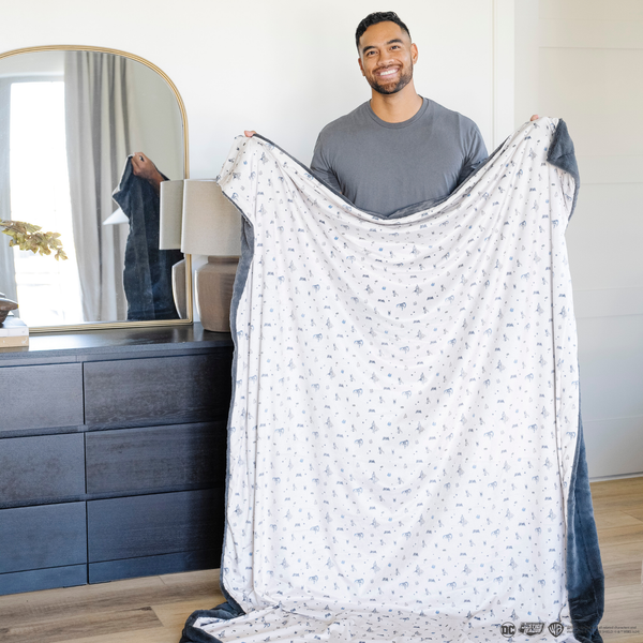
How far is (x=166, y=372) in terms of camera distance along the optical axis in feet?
7.80

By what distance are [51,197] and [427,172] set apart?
134 cm

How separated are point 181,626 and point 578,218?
236 centimetres

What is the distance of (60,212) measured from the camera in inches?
103

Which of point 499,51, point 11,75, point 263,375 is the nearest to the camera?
point 263,375

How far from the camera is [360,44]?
92.6 inches

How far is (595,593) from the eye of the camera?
206 centimetres

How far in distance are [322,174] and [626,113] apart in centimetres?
168

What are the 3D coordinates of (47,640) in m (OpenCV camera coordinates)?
(-0.77, 0.90, 2.05)

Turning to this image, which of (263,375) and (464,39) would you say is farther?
(464,39)

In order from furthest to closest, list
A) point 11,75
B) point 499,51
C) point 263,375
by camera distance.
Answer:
1. point 499,51
2. point 11,75
3. point 263,375

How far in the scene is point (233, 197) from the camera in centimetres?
212

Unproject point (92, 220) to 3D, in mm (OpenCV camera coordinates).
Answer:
(-832, -368, 2650)

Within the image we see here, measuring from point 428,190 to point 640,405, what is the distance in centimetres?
184

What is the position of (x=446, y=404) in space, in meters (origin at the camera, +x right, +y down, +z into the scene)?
(0.36, 0.24, 2.12)

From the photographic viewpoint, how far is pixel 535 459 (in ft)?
6.97

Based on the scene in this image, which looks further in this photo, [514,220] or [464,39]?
[464,39]

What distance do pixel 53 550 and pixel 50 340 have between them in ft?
2.24

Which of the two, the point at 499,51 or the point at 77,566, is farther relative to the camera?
the point at 499,51

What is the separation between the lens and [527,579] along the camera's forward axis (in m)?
2.13

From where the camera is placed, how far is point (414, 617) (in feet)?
6.89

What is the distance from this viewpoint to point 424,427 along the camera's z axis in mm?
2127

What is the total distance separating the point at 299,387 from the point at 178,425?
50 centimetres
